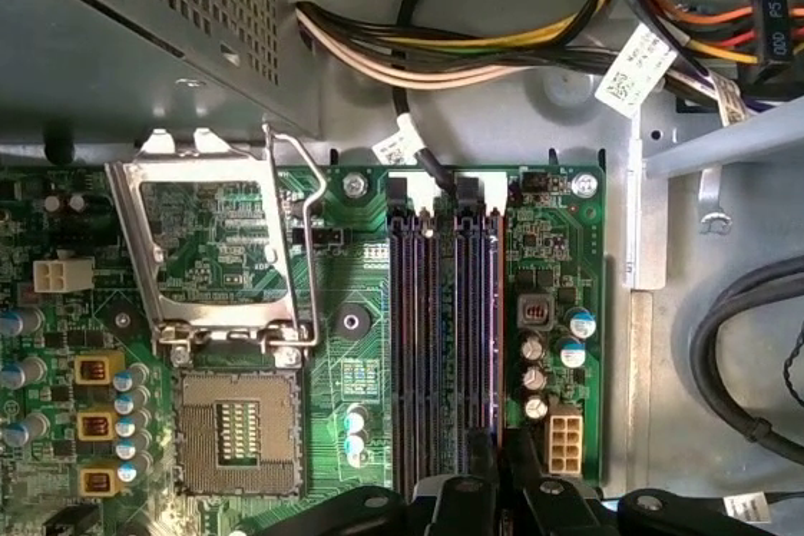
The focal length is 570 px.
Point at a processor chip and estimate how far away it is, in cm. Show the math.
Pixel: (240, 439)
Endpoints: (179, 433), (300, 433)
Size in pixels = 300 - 179 = 121 px
True size ≈ 3.9 cm
Distance = focal length × true size / size in pixels = 570 × 3.9 / 121 = 18.4 cm
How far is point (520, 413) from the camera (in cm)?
17.6
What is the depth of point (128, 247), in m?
0.162
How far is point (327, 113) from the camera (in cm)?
18.5
